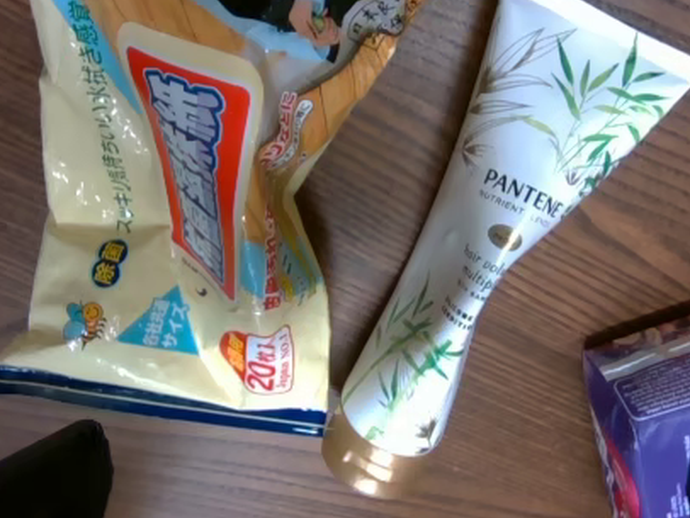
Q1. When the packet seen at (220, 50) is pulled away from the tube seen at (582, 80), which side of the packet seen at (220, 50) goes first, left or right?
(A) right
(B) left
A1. (B)

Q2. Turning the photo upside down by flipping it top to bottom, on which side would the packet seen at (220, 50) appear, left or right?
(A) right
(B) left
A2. (B)

